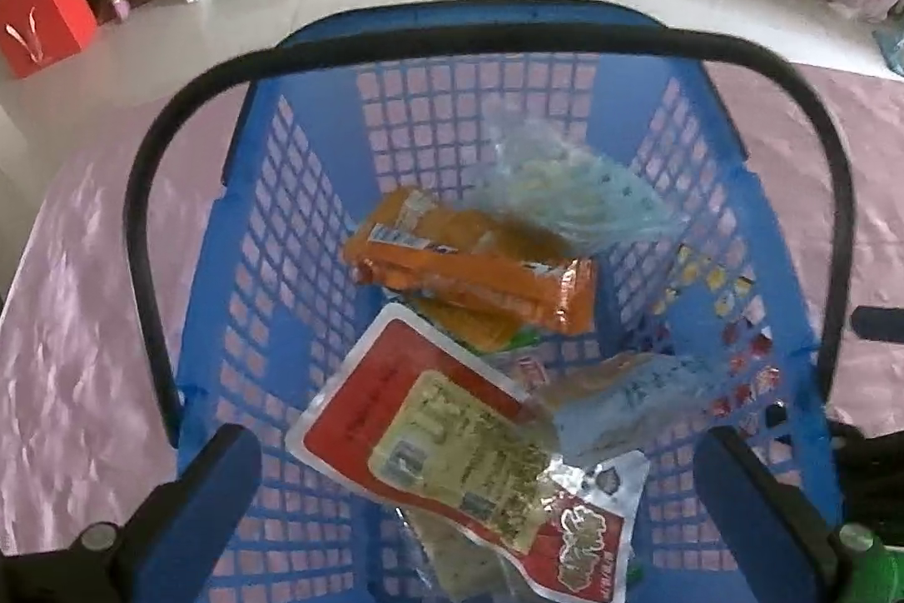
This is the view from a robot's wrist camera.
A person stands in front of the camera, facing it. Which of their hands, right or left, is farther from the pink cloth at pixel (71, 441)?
left

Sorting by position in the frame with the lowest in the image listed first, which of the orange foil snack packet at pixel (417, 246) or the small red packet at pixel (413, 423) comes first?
the small red packet

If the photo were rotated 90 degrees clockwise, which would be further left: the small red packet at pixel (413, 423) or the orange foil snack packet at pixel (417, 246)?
the small red packet

